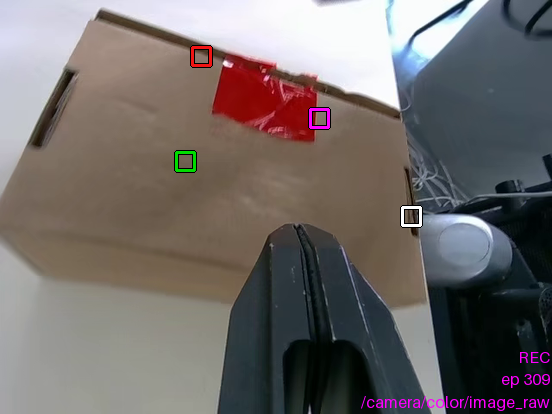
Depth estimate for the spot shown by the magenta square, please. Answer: 12.7 centimeters
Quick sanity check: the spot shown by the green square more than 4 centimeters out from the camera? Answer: yes
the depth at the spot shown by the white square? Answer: 12.6 centimeters
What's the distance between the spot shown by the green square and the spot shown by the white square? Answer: 8.3 centimeters
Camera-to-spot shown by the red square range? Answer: 12.3 centimeters
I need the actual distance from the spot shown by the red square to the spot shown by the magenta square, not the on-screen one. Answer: 4.8 centimeters
